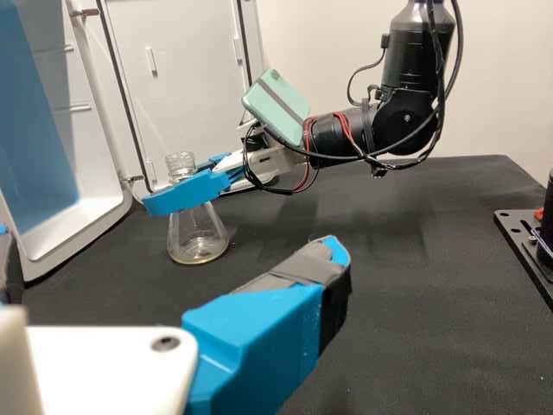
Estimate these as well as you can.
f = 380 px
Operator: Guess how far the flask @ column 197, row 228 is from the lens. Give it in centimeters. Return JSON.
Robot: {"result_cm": 48.2}
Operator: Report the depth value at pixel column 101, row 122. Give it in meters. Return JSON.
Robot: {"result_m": 0.642}
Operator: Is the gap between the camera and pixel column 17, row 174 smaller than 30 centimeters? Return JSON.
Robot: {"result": false}
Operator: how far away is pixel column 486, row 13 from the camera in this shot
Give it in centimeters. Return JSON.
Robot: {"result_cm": 69.4}
